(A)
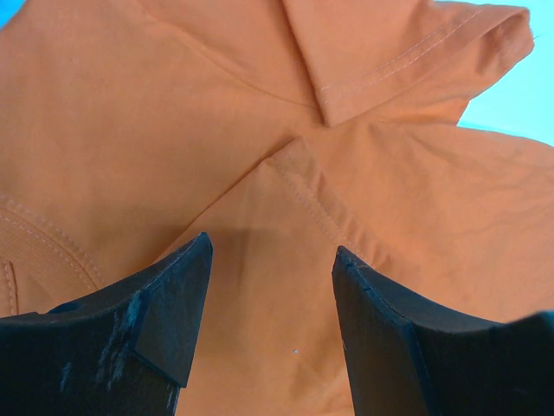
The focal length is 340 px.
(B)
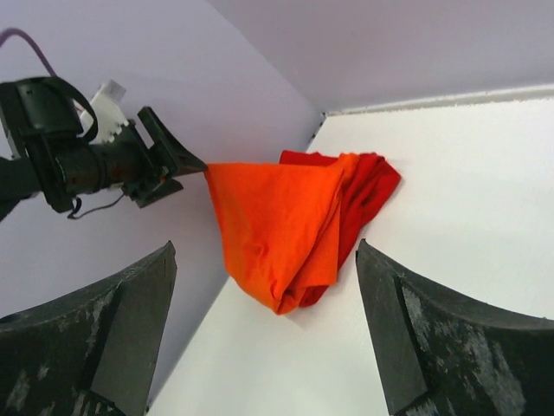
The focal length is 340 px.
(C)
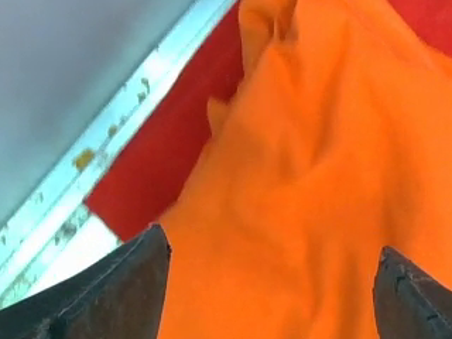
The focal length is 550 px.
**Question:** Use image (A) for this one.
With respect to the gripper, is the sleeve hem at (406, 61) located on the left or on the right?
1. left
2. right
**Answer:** 2

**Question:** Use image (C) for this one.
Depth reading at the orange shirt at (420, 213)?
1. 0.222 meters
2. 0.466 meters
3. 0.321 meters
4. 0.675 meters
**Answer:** 1

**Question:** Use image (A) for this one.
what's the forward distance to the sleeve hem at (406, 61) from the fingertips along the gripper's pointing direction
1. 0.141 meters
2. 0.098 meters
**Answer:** 2

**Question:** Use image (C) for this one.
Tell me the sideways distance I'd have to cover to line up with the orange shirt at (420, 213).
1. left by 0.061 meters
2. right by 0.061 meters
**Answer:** 2

